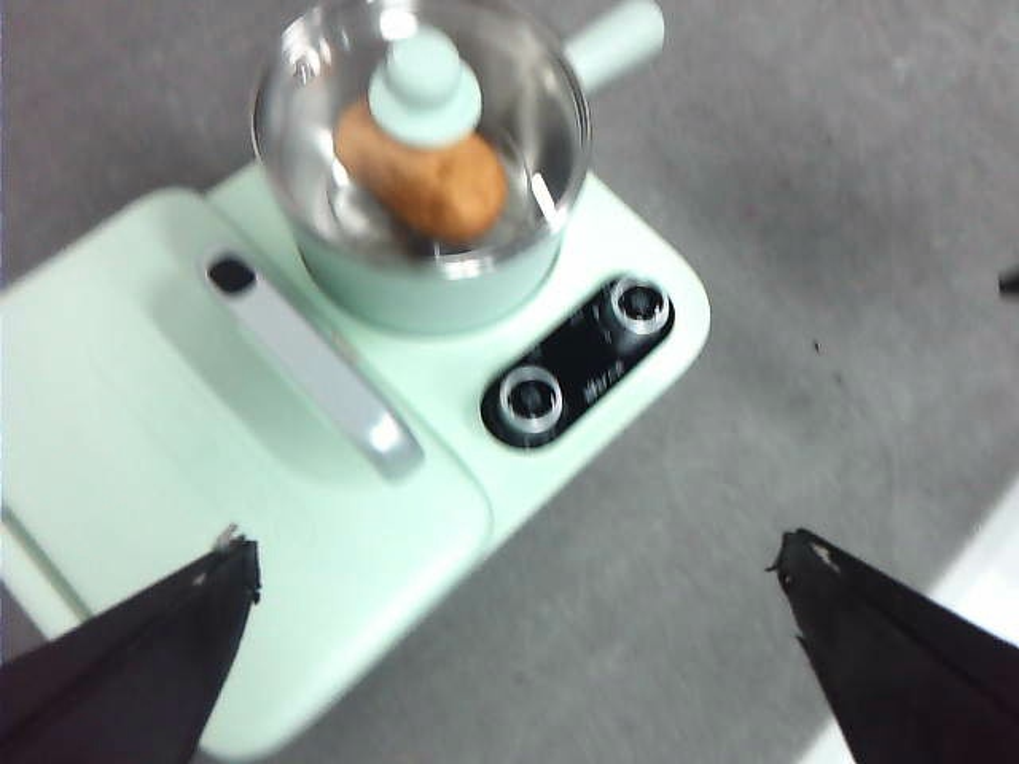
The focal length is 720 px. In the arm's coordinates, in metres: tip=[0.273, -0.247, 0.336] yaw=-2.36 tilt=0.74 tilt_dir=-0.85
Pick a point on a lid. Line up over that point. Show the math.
Lid: at (319, 80)
Going straight down, the gripper lands at: (494, 640)
Gap right in the picture: about -0.089 m
Gap up in the picture: about 0.244 m
Picture right, in the arm's axes = (cos(yaw), sin(yaw)) = (cos(-2.36), sin(-2.36)) = (-0.710, -0.704)
Picture up, in the arm's axes = (-sin(yaw), cos(yaw)) = (0.704, -0.710)
Move = gap right * picture right + gap up * picture up = -0.089 * (-0.710, -0.704) + 0.244 * (0.704, -0.710) = (0.235, -0.111) m
Target = tip + move = (0.273, -0.247) + (0.235, -0.111) = (0.508, -0.358) m
Length of the move = sqrt(0.235^2 + (-0.111)^2) = 0.260 m
Already lined up (within 0.02 m)? 0.260 >= 0.02, so no
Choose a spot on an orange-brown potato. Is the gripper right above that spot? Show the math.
Orange-brown potato: at (430, 179)
Going straight down, the gripper lands at: (494, 640)
Gap right in the picture: about -0.035 m
Gap up in the picture: about 0.196 m
Picture right, in the arm's axes = (cos(yaw), sin(yaw)) = (cos(-2.36), sin(-2.36)) = (-0.710, -0.704)
Picture up, in the arm's axes = (-sin(yaw), cos(yaw)) = (0.704, -0.710)
Move = gap right * picture right + gap up * picture up = -0.035 * (-0.710, -0.704) + 0.196 * (0.704, -0.710) = (0.163, -0.115) m
Target = tip + move = (0.273, -0.247) + (0.163, -0.115) = (0.436, -0.362) m
Length of the move = sqrt(0.163^2 + (-0.115)^2) = 0.199 m
Lined up (within 0.02 m)? 0.199 >= 0.02, so no
